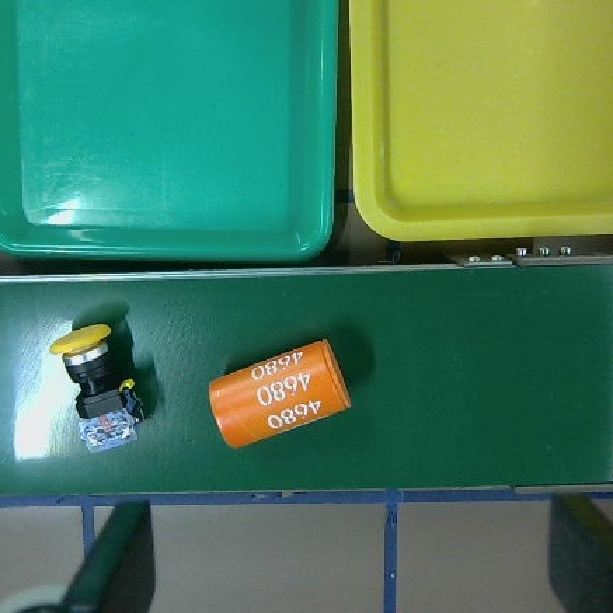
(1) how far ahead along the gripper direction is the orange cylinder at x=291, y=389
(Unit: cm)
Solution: around 24.3 cm
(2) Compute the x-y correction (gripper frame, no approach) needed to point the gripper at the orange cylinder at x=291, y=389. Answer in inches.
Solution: 0.7 in left, then 1.6 in down
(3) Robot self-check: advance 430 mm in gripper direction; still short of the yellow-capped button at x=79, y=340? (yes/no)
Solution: no
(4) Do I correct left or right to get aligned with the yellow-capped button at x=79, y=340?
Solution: left
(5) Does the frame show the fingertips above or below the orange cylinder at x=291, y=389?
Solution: below
